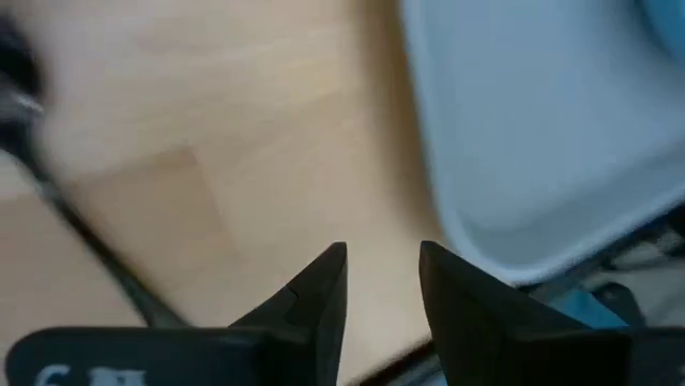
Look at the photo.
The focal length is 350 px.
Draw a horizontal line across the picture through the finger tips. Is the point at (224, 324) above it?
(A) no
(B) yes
(A)

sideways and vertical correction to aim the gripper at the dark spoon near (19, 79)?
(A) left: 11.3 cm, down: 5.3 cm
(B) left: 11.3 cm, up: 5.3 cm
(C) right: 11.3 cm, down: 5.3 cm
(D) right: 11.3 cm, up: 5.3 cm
(B)

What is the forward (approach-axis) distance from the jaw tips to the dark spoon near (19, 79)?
1.8 cm.

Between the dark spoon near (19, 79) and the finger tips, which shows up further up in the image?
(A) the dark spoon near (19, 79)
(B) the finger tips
(A)

